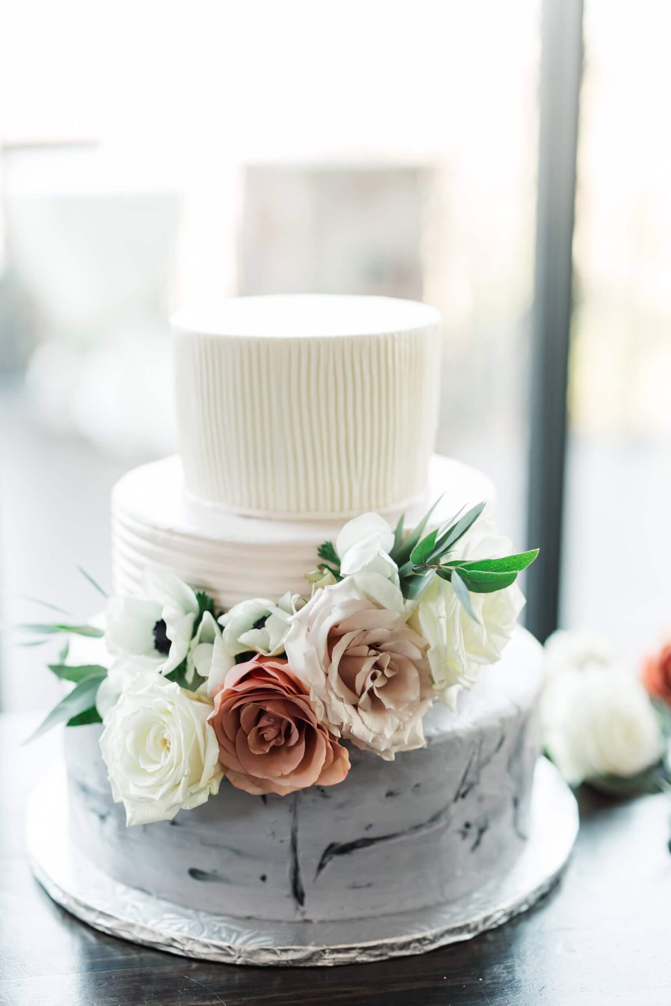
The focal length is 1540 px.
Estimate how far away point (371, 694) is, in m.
0.783
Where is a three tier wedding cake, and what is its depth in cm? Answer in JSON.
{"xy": [306, 633], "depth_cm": 77.4}
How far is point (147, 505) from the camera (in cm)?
88.1
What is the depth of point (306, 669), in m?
0.771
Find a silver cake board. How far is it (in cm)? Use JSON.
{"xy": [293, 936], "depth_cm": 83.5}
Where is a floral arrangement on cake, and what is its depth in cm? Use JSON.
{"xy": [294, 664], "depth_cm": 77.6}
